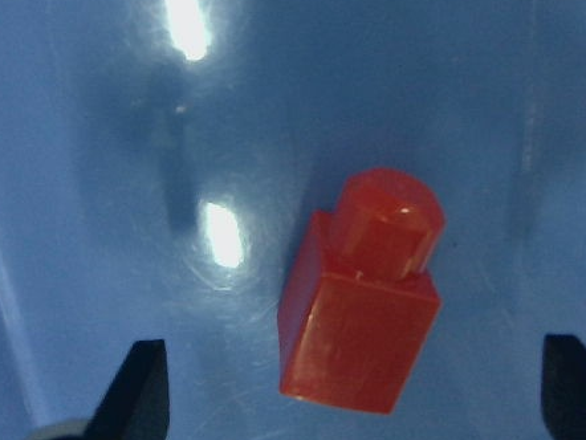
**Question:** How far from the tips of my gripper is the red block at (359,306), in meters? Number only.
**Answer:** 0.017

